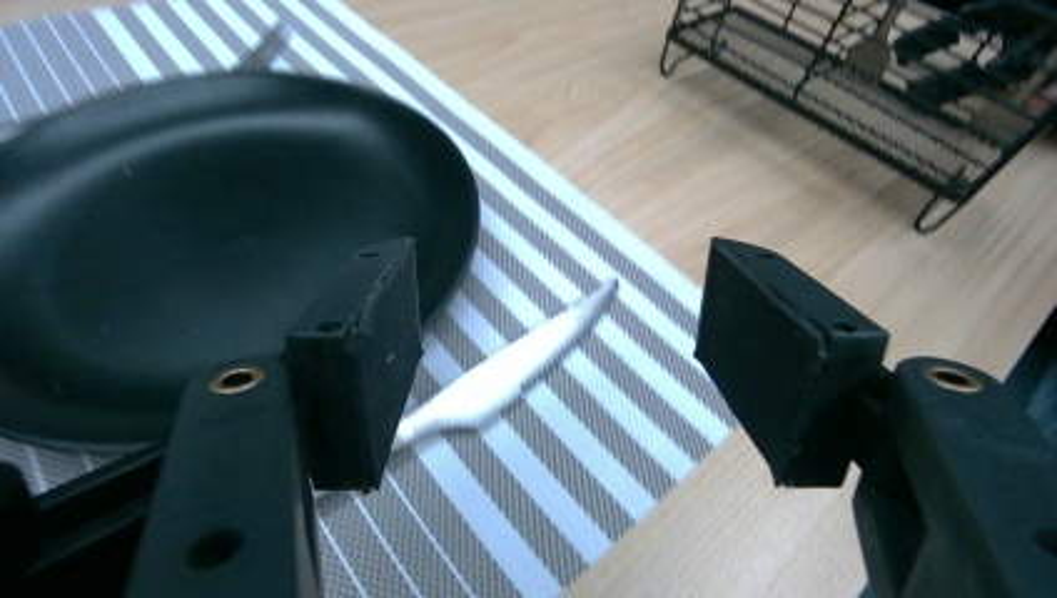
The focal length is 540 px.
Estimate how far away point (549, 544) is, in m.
0.18
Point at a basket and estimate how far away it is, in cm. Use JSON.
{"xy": [861, 105], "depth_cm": 39.0}
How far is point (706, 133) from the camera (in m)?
0.35
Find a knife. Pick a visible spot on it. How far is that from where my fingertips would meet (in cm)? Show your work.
Where the fingertips would meet: pixel (552, 275), depth ≈ 10.8 cm
Knife: pixel (512, 370), depth ≈ 21.8 cm
Forward = object depth - fingertip depth = 21.8 - 10.8 = 11.0 cm
Right of the fingertips ≈ -1.1 cm
Down from the fingertips ≈ 3.3 cm
Total distance = √(forward² + right² + down²) = √(11.0² + (-1.1)² + 3.3²) = 11.5 cm
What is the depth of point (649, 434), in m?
0.21
